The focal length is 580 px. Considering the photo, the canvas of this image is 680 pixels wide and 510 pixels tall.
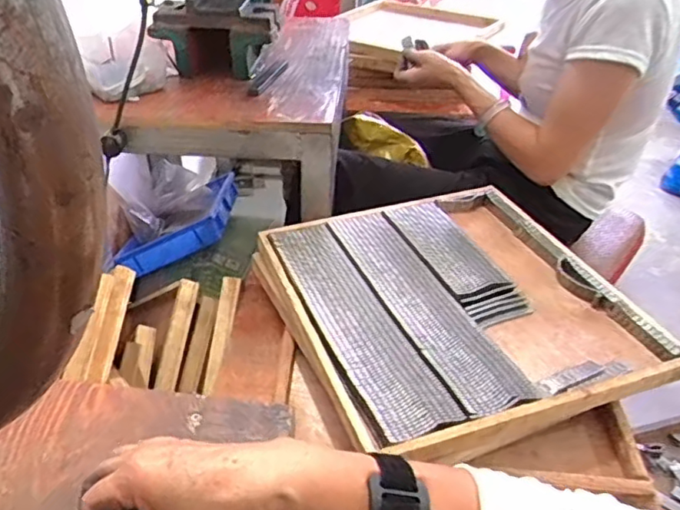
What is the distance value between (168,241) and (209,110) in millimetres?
391

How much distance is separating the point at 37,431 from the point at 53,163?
0.32 metres

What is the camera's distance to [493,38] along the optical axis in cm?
170.4

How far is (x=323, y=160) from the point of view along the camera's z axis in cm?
88.6

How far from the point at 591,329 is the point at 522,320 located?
8.2 cm

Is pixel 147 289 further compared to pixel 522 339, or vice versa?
pixel 147 289

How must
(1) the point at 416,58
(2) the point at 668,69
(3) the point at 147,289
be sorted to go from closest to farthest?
(2) the point at 668,69, (1) the point at 416,58, (3) the point at 147,289

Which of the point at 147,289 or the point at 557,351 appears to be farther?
the point at 147,289

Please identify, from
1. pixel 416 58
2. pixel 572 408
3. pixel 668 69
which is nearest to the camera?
pixel 572 408

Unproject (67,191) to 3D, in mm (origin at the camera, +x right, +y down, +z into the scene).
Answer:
(-81, -19, 164)

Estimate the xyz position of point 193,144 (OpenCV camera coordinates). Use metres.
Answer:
(-0.227, -0.171, 0.873)

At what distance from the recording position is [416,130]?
50.03 inches

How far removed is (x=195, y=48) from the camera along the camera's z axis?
95.0cm

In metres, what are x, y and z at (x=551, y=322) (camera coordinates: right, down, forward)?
(0.261, 0.084, 0.753)

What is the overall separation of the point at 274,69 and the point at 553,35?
1.512ft

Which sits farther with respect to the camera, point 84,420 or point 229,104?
point 229,104

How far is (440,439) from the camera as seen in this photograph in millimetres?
583

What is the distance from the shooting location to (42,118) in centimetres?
14.9

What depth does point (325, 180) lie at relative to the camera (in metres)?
0.92

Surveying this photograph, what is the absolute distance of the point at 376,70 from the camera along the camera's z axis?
4.846 ft

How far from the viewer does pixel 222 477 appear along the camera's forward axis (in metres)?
0.31

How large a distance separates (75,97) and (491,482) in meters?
0.33

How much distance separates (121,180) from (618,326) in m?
1.02
